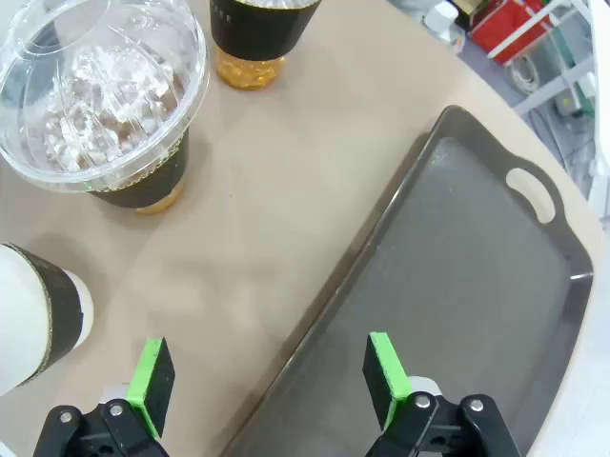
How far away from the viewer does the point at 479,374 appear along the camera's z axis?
0.28m

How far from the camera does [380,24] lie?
1.047 feet

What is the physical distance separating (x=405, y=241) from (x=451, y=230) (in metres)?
0.05

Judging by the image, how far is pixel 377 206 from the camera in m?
0.28

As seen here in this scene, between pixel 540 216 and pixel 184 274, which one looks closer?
pixel 184 274

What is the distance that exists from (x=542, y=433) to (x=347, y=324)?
0.29 meters

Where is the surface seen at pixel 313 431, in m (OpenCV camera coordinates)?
(0.006, 0.150, 0.237)

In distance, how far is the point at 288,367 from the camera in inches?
8.43

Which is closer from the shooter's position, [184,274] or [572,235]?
[184,274]

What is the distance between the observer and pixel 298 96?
280mm

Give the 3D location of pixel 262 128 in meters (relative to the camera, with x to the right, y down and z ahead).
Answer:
(-0.034, -0.088, 0.267)

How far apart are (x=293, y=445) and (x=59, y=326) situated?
7.33 inches

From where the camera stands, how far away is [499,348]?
0.961 ft

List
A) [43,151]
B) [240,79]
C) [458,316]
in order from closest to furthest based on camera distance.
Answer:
1. [43,151]
2. [240,79]
3. [458,316]

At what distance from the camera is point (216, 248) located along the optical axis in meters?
0.24

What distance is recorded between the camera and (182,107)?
0.09 m

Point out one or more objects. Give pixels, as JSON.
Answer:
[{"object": "clear iced cup", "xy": [100, 95]}]

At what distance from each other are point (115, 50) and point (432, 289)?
278 mm
